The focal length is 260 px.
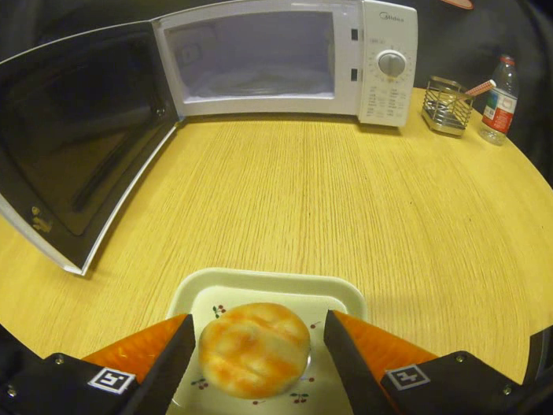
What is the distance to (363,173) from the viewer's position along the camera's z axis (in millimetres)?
301

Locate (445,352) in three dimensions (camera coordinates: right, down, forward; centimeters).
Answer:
(14.2, 13.2, 14.2)

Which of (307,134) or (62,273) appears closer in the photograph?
(62,273)

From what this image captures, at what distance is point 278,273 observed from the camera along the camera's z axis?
0.20 meters

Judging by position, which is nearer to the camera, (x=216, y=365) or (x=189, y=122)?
(x=216, y=365)

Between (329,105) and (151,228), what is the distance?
31.8 centimetres

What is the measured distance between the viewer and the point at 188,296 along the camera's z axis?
19.5cm

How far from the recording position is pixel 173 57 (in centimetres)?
33.5

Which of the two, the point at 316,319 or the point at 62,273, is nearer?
the point at 316,319

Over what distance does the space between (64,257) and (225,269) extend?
16.5cm

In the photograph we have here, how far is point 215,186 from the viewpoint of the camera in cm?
30.2

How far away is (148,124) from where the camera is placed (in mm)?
336

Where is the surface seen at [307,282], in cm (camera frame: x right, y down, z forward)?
(2.5, 6.6, 19.2)

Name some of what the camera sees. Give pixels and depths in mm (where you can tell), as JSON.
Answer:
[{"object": "red label", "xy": [499, 101]}, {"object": "white microwave", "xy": [387, 65], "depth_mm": 277}, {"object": "wire holder", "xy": [447, 106]}, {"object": "wooden table", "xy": [348, 199], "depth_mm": 272}]

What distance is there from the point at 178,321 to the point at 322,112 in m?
0.37

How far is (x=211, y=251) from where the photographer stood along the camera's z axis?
0.24 meters

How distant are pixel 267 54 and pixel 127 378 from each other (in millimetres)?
448

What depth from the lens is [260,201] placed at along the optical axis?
277mm
